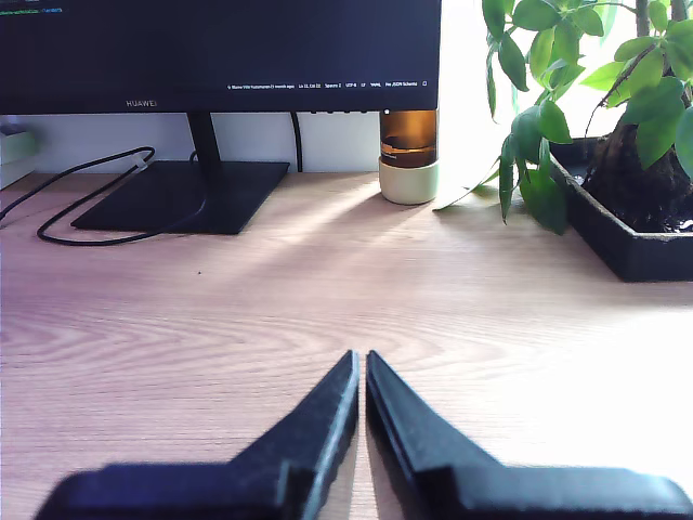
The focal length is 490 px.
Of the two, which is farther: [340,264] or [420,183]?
[420,183]

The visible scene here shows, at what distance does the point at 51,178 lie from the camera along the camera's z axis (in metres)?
0.626

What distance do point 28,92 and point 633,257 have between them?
55.5cm

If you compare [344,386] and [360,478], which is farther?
[360,478]

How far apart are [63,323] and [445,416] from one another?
0.930ft

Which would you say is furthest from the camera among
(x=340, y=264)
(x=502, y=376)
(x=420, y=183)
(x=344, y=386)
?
(x=420, y=183)

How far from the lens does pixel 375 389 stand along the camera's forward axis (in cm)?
10.6

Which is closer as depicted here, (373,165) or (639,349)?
(639,349)

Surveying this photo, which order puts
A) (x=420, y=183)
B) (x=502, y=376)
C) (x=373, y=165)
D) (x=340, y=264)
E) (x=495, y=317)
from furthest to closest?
(x=373, y=165), (x=420, y=183), (x=340, y=264), (x=495, y=317), (x=502, y=376)

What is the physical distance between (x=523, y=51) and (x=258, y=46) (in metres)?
0.232

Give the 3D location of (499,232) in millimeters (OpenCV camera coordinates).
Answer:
(130, -27, 438)

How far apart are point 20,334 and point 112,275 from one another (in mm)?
82

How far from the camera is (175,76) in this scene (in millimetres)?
440

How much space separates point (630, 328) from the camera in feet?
1.031

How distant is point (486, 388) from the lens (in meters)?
0.278

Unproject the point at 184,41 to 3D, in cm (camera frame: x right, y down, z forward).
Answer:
(-14.5, -19.0, 42.3)

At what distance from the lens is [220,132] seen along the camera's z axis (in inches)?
23.52

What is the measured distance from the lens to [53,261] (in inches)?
17.39

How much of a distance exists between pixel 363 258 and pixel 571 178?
0.195 meters

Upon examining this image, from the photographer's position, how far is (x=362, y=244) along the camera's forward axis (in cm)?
43.5

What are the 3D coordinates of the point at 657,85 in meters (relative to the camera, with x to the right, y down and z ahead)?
(0.223, -0.130, 0.360)

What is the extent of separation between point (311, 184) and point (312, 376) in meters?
0.312

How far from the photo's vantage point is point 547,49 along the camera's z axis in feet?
1.356
